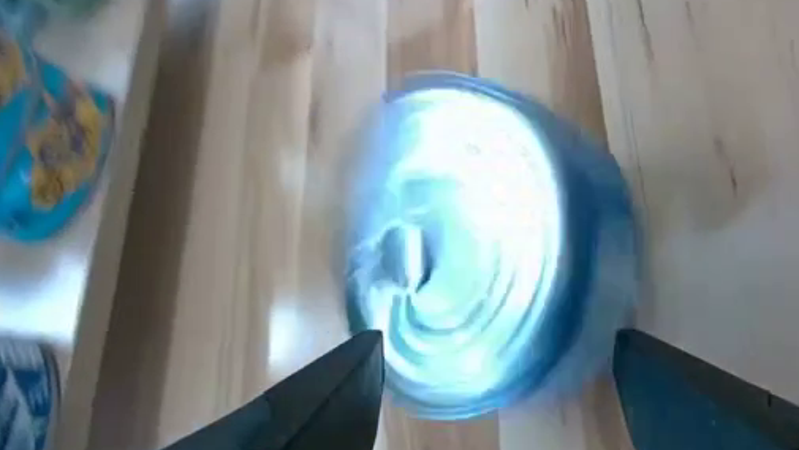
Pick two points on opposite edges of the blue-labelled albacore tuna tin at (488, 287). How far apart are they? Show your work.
True span ≈ 7.9 cm
Endpoints: (479, 413), (503, 89)
Span in the image = √((503 − 479)² + (413 − 89)²) = 325 px
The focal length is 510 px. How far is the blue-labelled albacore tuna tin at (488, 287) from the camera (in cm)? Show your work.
Depth = focal length × true span / span in the image = 510 × 7.9 / 325 = 12.4 cm
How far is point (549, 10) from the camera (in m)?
0.189
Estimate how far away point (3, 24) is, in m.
0.298
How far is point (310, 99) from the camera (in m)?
0.241
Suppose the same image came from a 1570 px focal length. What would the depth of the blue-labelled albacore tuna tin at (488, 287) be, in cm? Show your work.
Depth = focal length × true span / span in the image = 1570 × 7.9 / 325 = 38.2 cm
